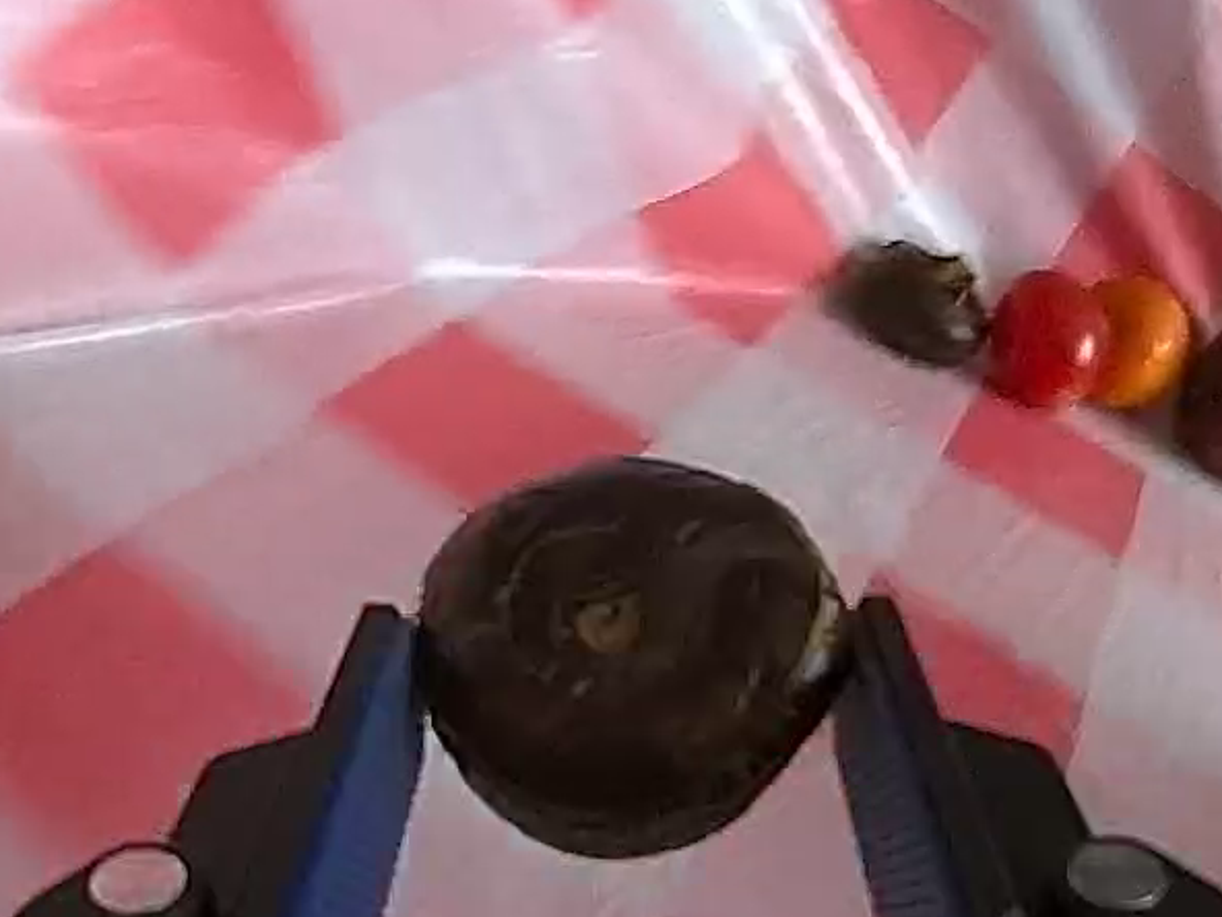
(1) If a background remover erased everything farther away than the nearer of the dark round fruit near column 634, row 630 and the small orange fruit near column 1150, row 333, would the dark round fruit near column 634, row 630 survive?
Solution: yes
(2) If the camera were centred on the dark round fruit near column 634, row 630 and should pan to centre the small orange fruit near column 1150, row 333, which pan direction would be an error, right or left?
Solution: left
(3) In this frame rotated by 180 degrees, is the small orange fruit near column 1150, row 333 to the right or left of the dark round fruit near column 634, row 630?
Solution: left
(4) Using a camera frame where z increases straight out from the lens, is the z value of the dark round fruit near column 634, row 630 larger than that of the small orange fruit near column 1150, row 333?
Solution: no
